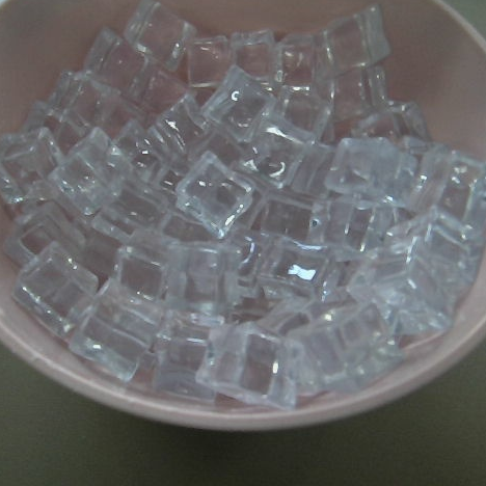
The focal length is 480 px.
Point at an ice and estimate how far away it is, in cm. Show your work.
Location: (226, 226)
Edge pixels: (185, 176), (240, 217)
Span in the image = sqrt((240 - 185)^2 + (217 - 176)^2) = 69 px
True span ≈ 2.7 cm
Distance from the camera = focal length * true span / span in the image = 480 * 2.7 / 69 = 18.8 cm
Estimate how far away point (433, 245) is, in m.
0.155
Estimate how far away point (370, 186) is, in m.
0.181
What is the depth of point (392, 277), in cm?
15.1
